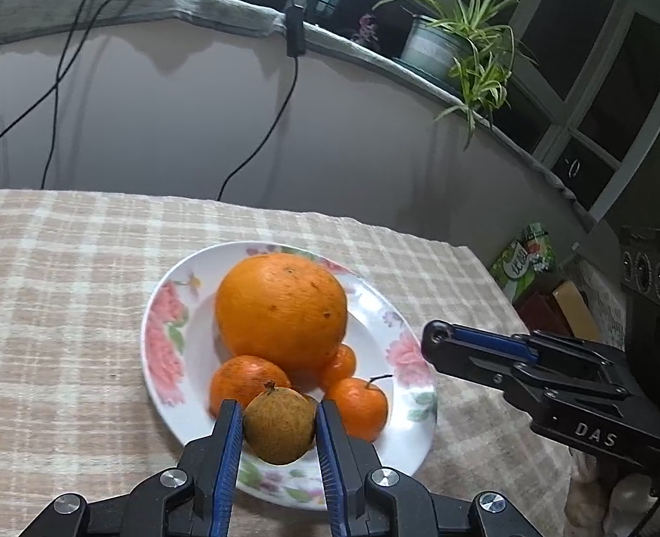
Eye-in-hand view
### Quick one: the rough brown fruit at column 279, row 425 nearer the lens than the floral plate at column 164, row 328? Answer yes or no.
yes

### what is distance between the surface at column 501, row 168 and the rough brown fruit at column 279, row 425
72.9 centimetres

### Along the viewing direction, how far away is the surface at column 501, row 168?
67.0 centimetres

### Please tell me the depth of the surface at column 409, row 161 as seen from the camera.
58.8 centimetres

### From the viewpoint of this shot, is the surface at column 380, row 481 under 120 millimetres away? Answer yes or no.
yes

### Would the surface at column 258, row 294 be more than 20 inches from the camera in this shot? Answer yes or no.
no

